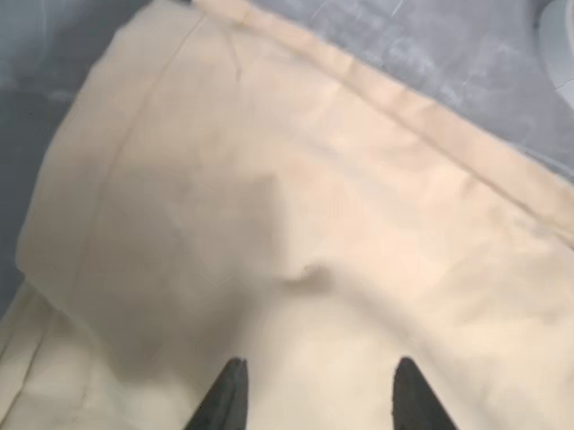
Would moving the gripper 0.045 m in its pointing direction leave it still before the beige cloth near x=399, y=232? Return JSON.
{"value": true}

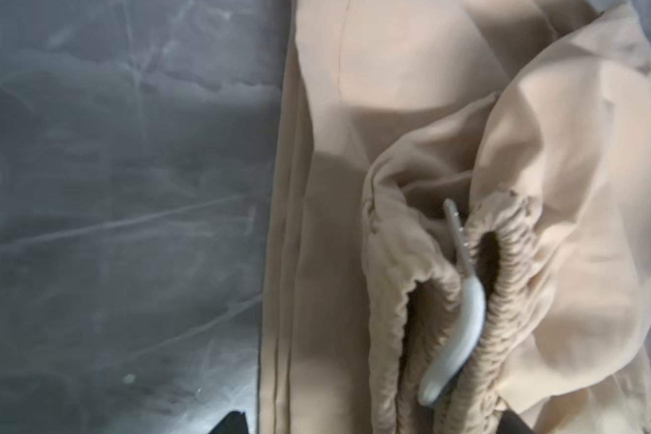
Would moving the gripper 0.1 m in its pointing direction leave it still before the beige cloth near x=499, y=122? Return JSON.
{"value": false}

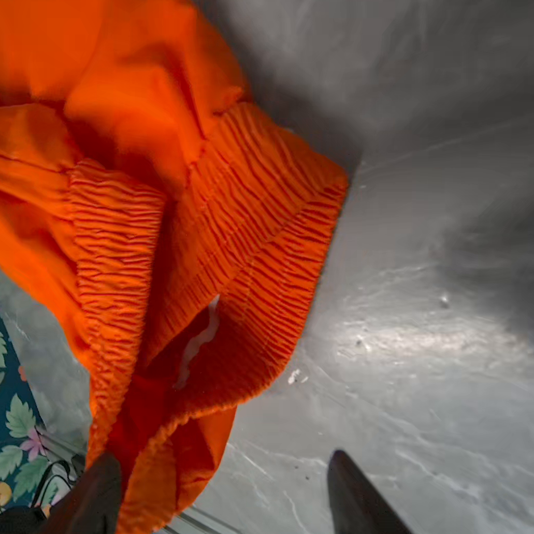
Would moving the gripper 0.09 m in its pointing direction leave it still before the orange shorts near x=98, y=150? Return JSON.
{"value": true}

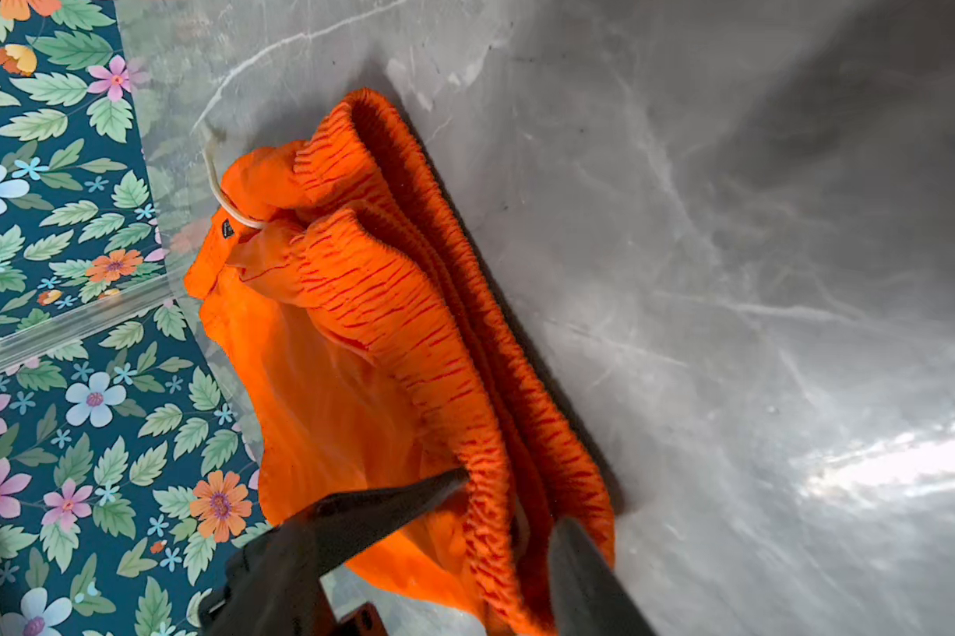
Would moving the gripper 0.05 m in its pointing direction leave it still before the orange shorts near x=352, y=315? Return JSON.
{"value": true}

